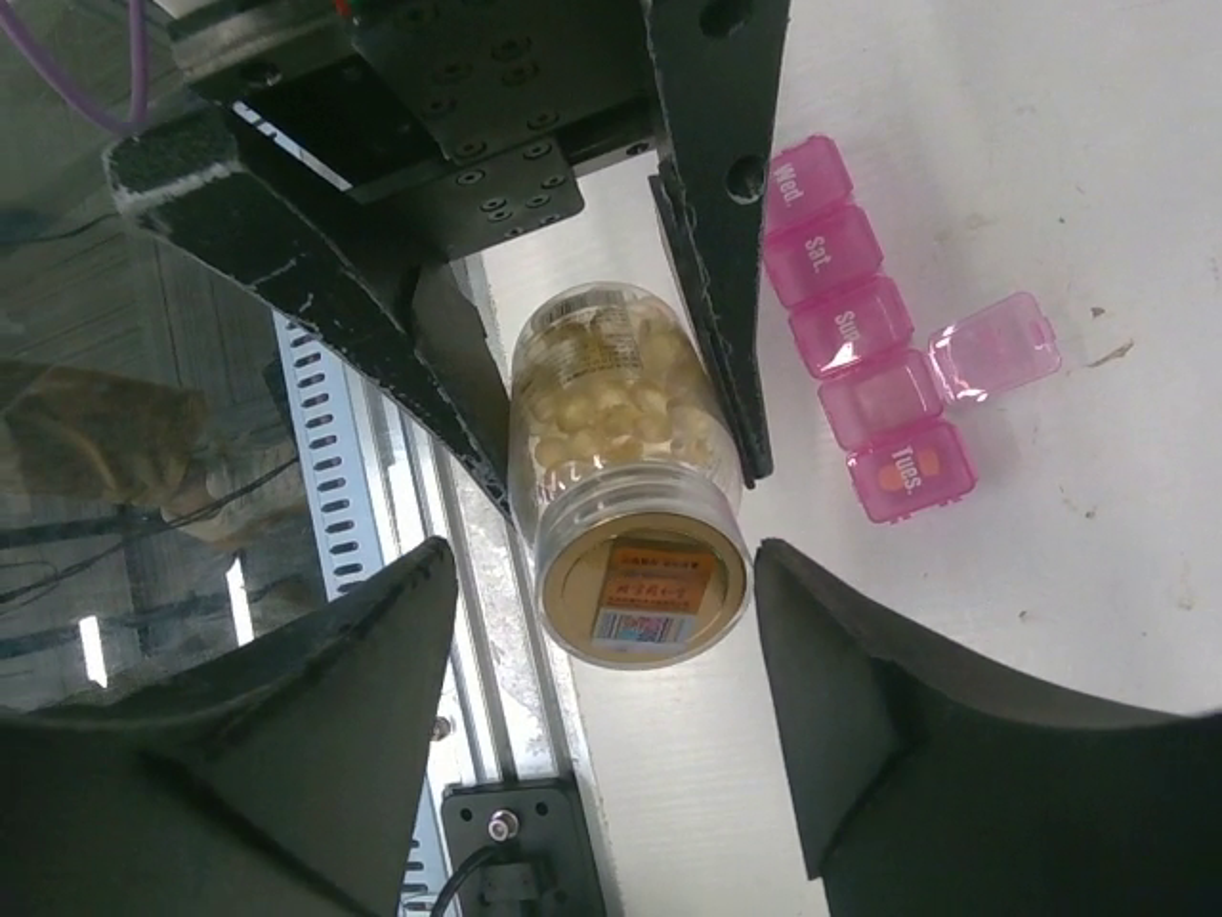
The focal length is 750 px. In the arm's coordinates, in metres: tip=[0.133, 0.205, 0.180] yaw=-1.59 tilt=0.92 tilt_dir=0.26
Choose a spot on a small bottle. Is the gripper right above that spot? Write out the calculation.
Small bottle: at (625, 476)
Spot straight below the gripper: (606, 551)
Offset right in the image ≈ 0.010 m
Offset up in the image ≈ 0.016 m
Image right, in the arm's axes = (cos(yaw), sin(yaw)) = (cos(-1.59), sin(-1.59)) = (-0.019, -1.000)
Image up, in the arm's axes = (-sin(yaw), cos(yaw)) = (1.000, -0.019)
Move = offset right * image right + offset up * image up = 0.010 * (-0.019, -1.000) + 0.016 * (1.000, -0.019) = (0.016, -0.010) m
Target = tip + move = (0.133, 0.205) + (0.016, -0.010) = (0.149, 0.195) m
Distance to move = sqrt(0.016^2 + (-0.010)^2) = 0.019 m
Lined up (within 0.02 m)? 0.019 < 0.02, so yes
